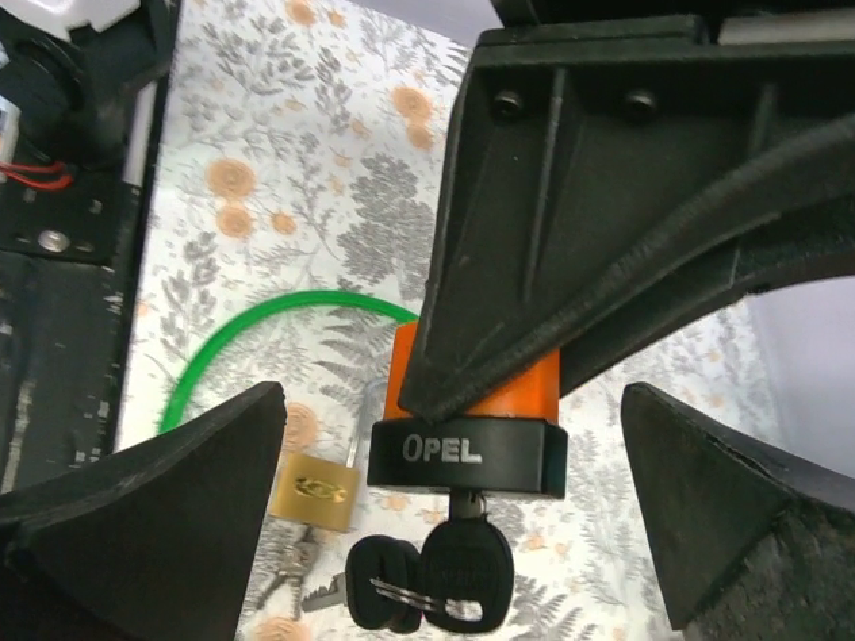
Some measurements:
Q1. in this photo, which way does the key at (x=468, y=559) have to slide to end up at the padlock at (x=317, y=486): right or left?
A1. left

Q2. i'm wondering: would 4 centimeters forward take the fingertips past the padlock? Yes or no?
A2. no

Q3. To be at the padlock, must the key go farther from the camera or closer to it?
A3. farther

